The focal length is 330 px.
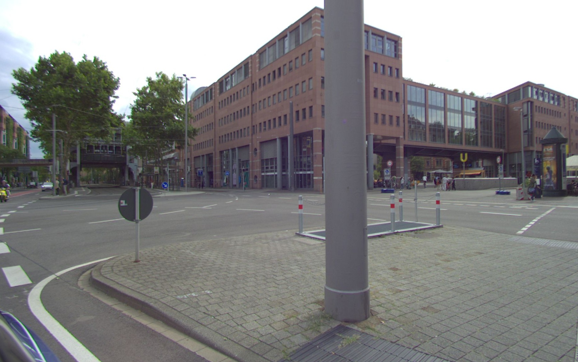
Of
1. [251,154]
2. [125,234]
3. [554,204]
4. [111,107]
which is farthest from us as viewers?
[251,154]

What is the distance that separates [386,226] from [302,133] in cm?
3149

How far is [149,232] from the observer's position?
1002 centimetres

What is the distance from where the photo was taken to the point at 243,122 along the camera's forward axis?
52679 millimetres

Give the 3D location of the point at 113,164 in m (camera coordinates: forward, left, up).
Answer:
(72.63, 38.40, 3.45)

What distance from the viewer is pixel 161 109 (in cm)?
4968

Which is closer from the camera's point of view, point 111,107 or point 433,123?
point 111,107

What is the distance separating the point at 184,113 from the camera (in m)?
51.2

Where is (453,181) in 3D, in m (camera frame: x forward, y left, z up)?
(37.79, -18.95, -0.06)

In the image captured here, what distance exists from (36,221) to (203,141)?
58.3m

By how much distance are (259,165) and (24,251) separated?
135 feet

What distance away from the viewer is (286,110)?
41.5 metres

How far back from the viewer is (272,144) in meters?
45.4

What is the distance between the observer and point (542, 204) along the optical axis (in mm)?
14825

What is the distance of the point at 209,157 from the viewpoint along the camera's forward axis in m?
67.4

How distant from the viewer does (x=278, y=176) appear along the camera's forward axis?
43765 millimetres

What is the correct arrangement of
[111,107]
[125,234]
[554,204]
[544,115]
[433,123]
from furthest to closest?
[544,115]
[433,123]
[111,107]
[554,204]
[125,234]

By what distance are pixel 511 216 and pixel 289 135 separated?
3164 cm

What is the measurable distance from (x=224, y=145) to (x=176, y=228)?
50.5 m

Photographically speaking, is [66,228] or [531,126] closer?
[66,228]

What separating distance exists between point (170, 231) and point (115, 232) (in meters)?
1.67

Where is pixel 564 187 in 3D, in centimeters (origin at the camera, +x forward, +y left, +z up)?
(2447, -2068, -49)

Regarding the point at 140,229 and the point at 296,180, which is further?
the point at 296,180
